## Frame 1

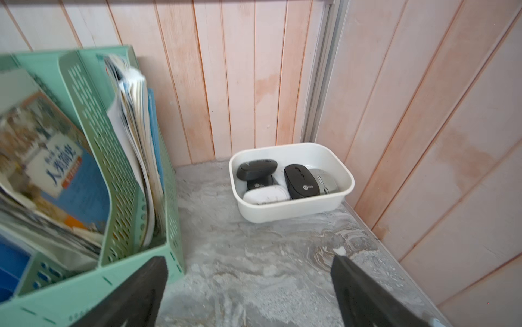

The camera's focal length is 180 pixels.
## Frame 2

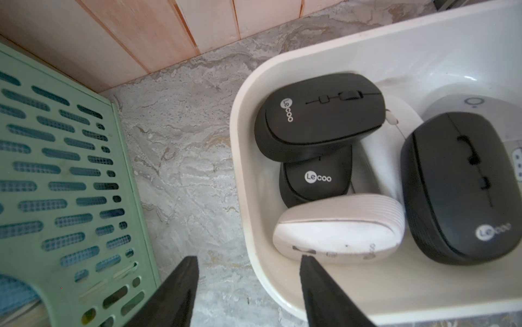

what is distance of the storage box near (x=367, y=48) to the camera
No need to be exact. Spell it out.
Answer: Thirteen centimetres.
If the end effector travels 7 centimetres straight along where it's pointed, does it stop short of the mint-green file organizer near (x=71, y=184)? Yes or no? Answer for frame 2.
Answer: No.
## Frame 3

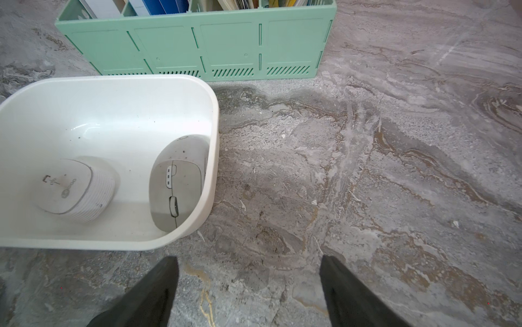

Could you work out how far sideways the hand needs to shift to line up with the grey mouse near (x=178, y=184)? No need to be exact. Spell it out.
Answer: Left eight centimetres.
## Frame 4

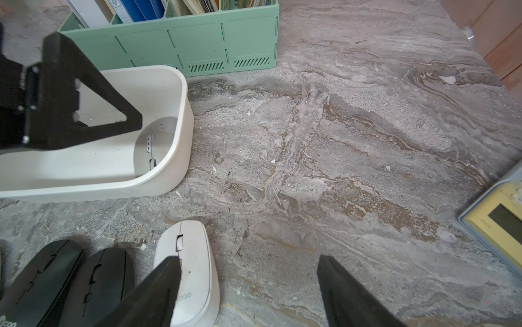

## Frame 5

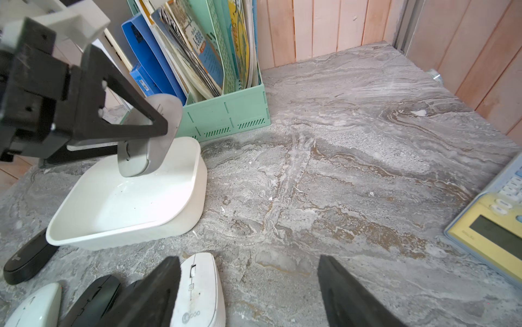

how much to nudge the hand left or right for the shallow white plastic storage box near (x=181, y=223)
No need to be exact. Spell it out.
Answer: Left eleven centimetres.
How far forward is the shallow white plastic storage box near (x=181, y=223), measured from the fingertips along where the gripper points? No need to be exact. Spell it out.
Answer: Fourteen centimetres.
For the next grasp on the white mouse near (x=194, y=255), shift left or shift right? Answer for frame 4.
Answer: Left.
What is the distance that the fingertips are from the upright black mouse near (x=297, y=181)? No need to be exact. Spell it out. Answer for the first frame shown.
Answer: Thirty centimetres.
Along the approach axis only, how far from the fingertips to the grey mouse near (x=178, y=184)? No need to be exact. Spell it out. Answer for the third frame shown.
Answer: Nine centimetres.
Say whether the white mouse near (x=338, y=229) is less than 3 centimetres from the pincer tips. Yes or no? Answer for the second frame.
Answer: No.
